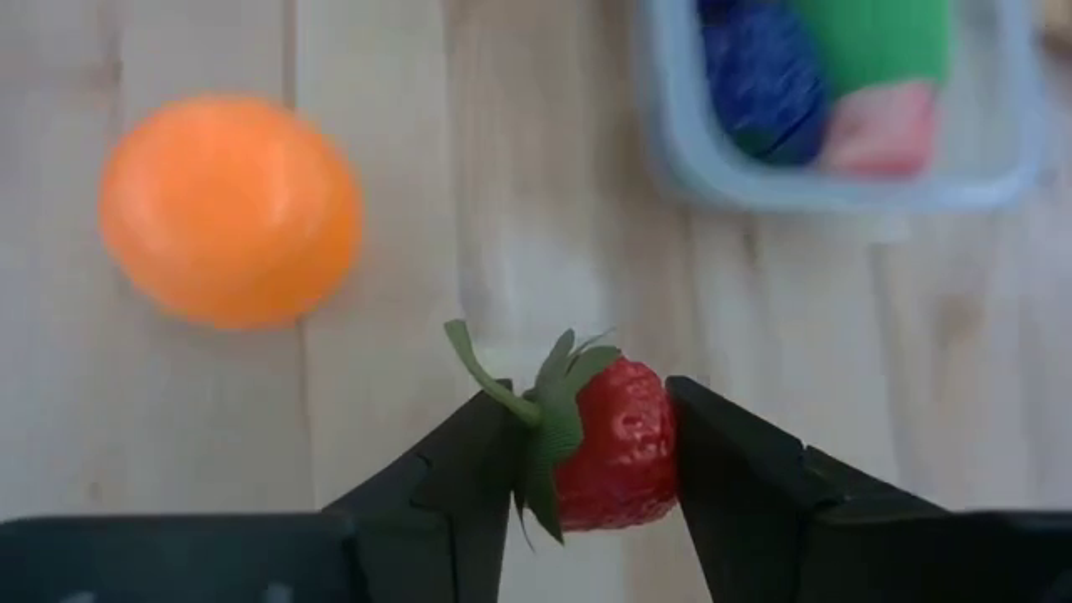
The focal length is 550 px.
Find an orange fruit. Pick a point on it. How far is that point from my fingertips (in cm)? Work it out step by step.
Where the fingertips would meet: pixel (591, 398), depth ≈ 10.9 cm
Orange fruit: pixel (228, 208), depth ≈ 10.6 cm
Ahead = object depth - fingertip depth = 10.6 - 10.9 = -0.3 cm
Right of the fingertips ≈ -7.1 cm
Down from the fingertips ≈ -3.7 cm
Straight-line distance = sqrt(ahead^2 + right^2 + down^2) = sqrt((-0.3)^2 + (-7.1)^2 + (-3.7)^2) = 8.0 cm
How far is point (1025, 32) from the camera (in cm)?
16.0
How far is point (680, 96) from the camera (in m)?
0.128
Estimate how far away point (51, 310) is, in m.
0.133
